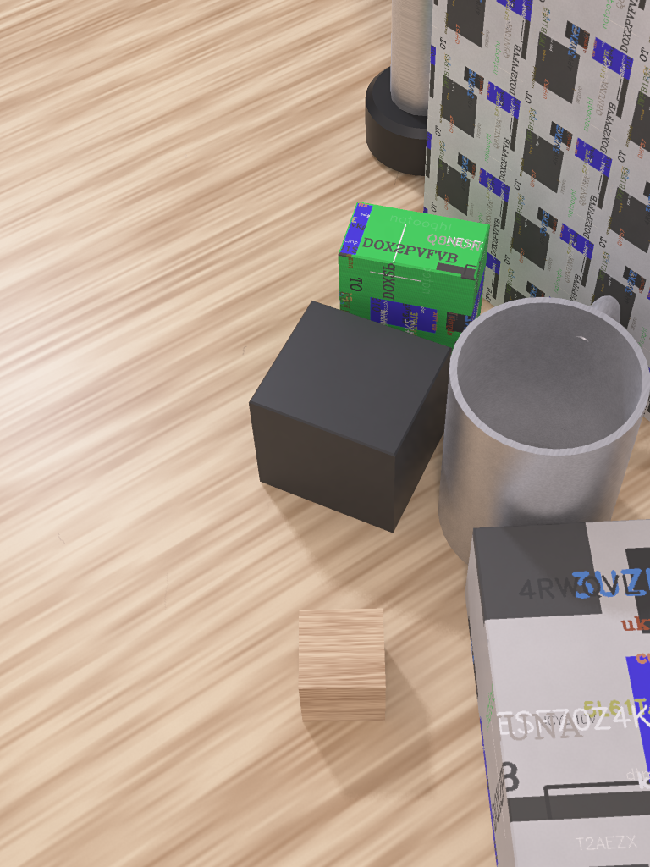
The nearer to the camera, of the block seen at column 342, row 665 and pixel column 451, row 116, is the block seen at column 342, row 665.
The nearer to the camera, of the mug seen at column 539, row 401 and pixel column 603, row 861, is pixel column 603, row 861.
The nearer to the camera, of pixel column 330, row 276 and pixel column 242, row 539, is pixel column 242, row 539.
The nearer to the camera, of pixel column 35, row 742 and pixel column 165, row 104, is pixel column 35, row 742.
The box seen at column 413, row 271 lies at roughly 0.55 meters from the camera.
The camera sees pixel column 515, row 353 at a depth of 0.54 meters.
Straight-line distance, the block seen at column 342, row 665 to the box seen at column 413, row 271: 0.18 meters.
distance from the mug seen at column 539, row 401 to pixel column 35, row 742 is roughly 0.27 meters
